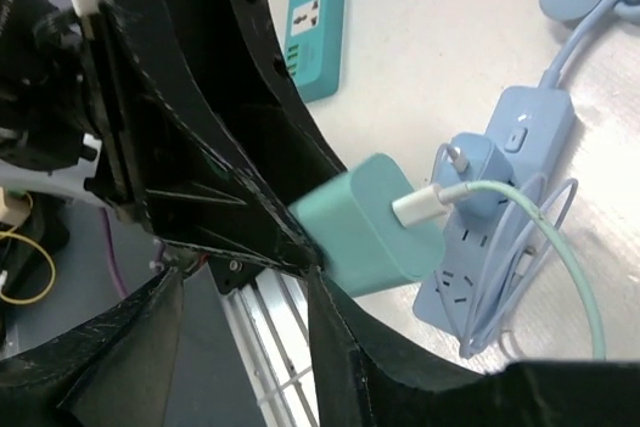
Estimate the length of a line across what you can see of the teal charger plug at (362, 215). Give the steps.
Real size ~ 4.0 cm
Edges: (339, 175), (403, 284)
Size in pixels = sqrt((403 - 339)**2 + (284 - 175)**2) = 126 px
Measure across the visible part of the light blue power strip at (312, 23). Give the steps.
Real size ~ 5.6 cm
Edges: (287, 22), (342, 25)
Size in pixels = sqrt((342 - 287)**2 + (25 - 22)**2) = 55 px
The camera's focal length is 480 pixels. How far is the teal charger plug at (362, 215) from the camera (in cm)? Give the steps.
Depth = focal length * real size / size in pixels = 480 * 4.0 / 126 = 15.2 cm
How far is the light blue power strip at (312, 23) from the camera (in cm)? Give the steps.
Depth = focal length * real size / size in pixels = 480 * 5.6 / 55 = 48.9 cm
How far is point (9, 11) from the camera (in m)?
0.214
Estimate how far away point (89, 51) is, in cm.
18.2
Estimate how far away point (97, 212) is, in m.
0.710
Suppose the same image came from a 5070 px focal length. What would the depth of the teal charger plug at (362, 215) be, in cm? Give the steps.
Depth = focal length * real size / size in pixels = 5070 * 4.0 / 126 = 161.0 cm
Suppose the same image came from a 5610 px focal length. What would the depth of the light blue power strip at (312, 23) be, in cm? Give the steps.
Depth = focal length * real size / size in pixels = 5610 * 5.6 / 55 = 571.2 cm
